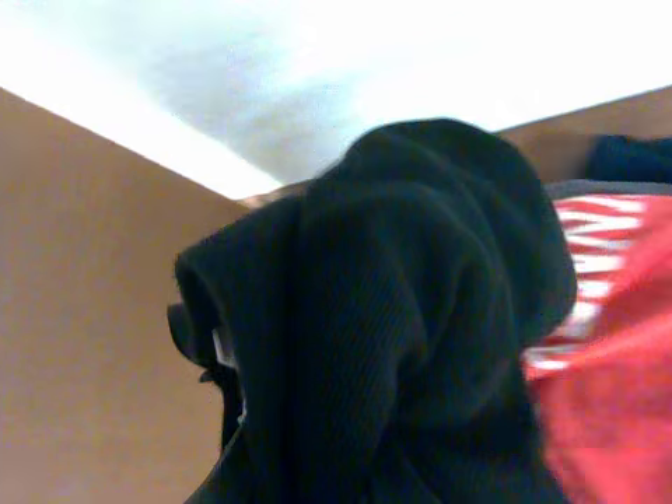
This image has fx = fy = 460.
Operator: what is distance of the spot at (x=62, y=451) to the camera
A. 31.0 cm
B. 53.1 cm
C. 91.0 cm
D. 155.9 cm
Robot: A. 31.0 cm
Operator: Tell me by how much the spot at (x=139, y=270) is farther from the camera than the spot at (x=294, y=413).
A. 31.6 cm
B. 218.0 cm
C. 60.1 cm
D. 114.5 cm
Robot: A. 31.6 cm
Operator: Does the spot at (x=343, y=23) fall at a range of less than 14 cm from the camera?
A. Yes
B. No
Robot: B. No
